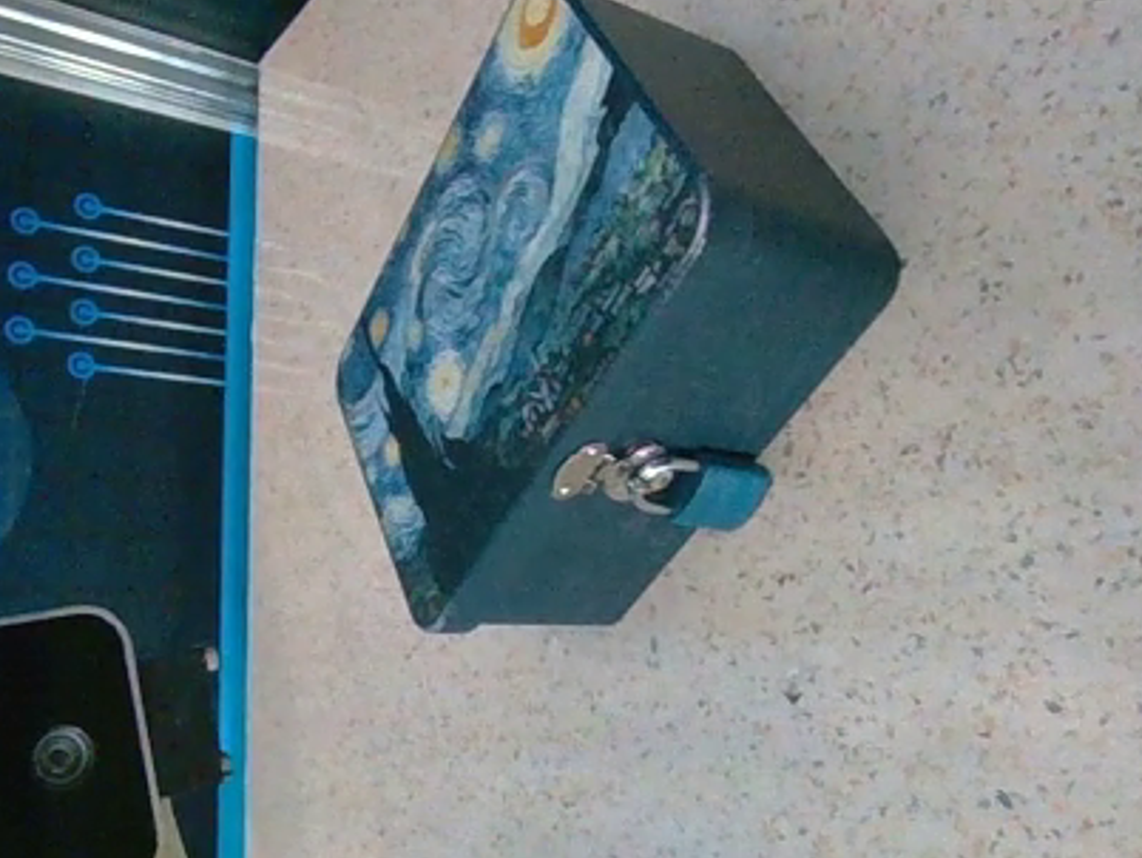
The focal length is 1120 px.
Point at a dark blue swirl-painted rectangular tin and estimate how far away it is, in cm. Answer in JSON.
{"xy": [634, 259], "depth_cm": 28.1}
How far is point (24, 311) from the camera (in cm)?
72.3
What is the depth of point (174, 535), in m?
0.765
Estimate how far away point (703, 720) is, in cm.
35.9
